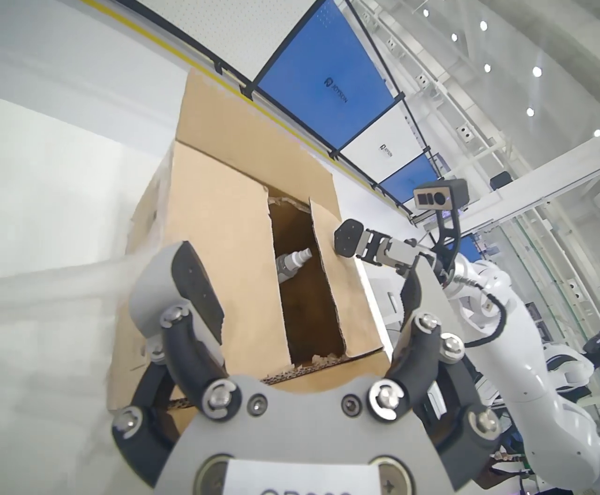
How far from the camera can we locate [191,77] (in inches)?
10.28

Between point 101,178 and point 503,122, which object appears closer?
point 101,178

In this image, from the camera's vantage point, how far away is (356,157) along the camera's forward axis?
130.49 inches

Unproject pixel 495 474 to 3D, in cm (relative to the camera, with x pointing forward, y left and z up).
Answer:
(156.9, -155.2, -185.7)

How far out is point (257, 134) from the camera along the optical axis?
0.323m

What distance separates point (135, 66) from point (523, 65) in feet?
30.836

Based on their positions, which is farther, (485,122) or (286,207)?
(485,122)

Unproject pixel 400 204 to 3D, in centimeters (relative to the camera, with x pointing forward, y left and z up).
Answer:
(504.2, -215.3, 98.7)

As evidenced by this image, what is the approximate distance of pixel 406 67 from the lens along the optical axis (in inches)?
254.85

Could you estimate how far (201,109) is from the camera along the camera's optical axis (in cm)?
25.7

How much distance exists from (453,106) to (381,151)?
227.47 inches

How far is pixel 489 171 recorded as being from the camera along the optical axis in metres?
6.731

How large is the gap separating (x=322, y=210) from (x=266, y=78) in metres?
2.261

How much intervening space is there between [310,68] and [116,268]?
2.485m

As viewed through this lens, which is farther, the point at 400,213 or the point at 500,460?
the point at 400,213

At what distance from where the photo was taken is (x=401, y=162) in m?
3.675

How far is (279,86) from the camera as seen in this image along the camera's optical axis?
2123 mm
